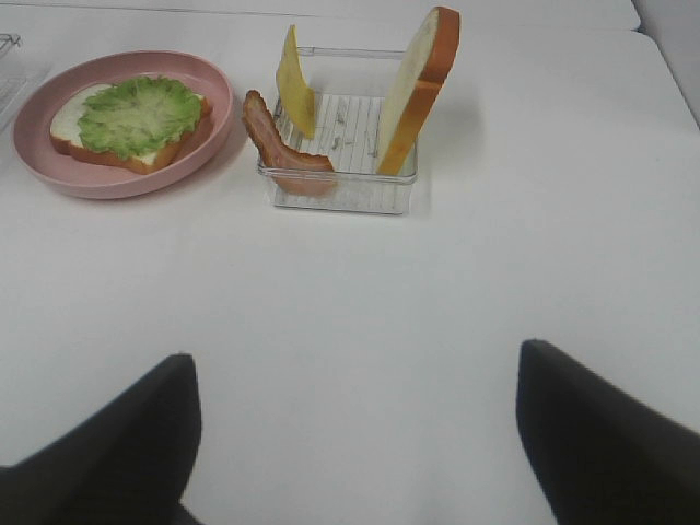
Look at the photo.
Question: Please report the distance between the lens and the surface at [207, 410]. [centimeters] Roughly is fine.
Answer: Close to 36 cm.

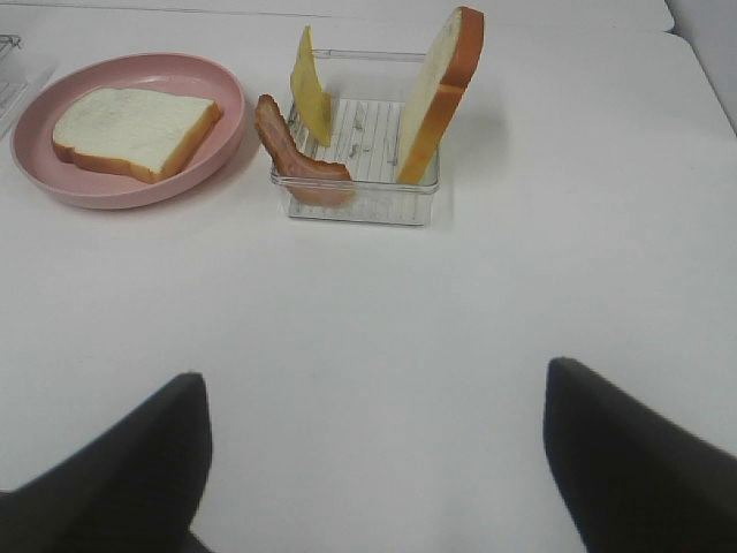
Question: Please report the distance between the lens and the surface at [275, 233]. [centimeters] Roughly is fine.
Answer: Close to 47 cm.

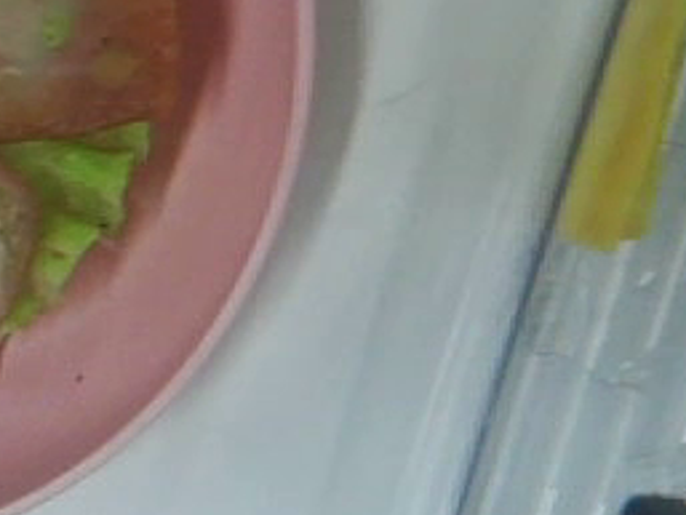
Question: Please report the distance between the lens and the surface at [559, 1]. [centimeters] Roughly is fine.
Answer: Close to 30 cm.

